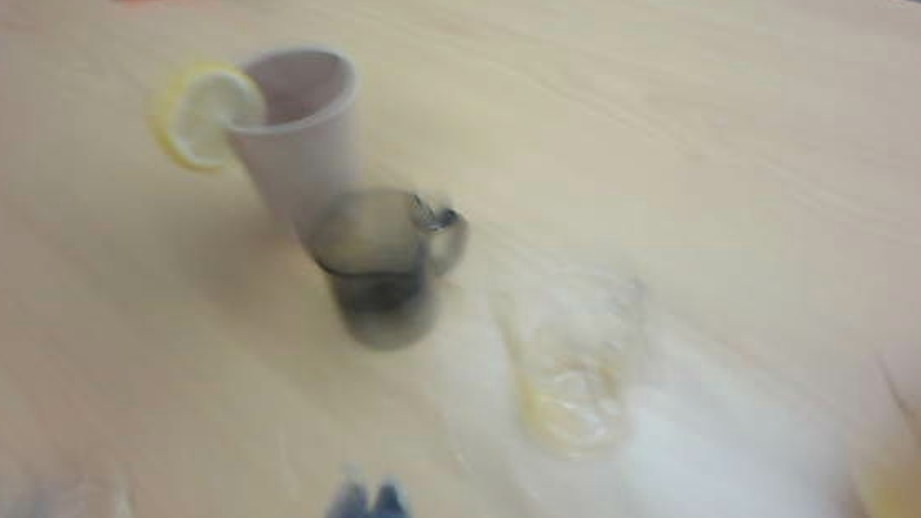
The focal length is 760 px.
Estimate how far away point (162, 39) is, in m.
0.568
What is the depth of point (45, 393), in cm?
36.3
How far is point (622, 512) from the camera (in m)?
0.294
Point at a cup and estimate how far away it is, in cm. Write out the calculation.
Location: (298, 157)
Endpoints: (292, 49), (295, 232)
Apparent span = √((295 - 292)² + (232 - 49)²) = 183 px
Actual span ≈ 9.9 cm
Depth = focal length × actual span / apparent span = 760 × 9.9 / 183 = 41.1 cm
